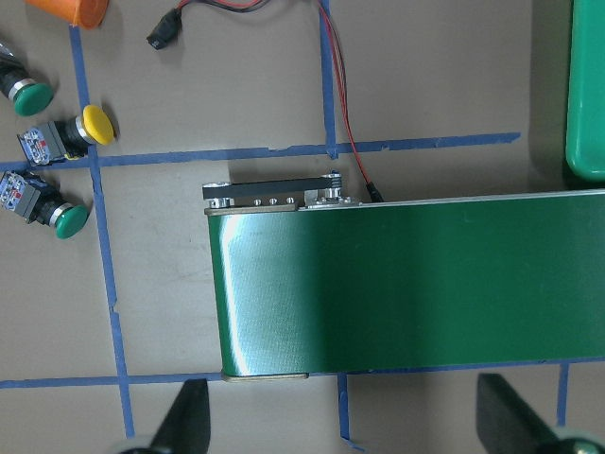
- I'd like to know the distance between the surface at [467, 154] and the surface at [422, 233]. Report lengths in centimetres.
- 11.3 cm
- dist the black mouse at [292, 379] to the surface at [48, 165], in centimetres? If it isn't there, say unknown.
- unknown
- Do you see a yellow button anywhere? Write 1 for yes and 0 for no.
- 1
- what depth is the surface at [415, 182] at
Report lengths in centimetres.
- 44.1 cm
